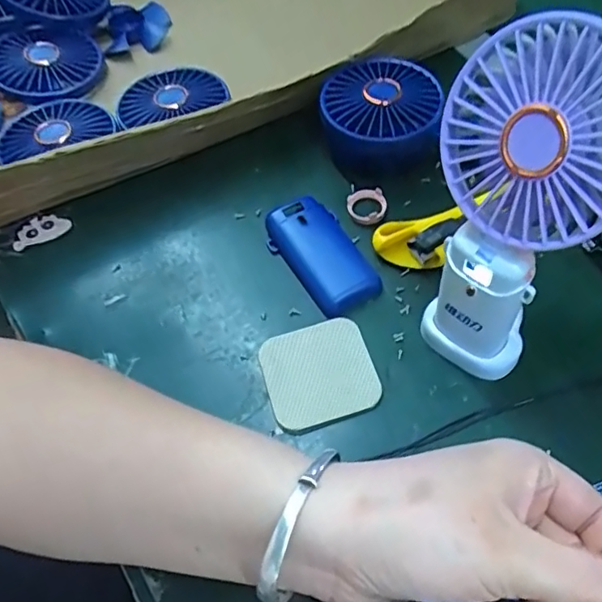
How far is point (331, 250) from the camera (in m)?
0.37
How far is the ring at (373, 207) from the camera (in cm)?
39.9
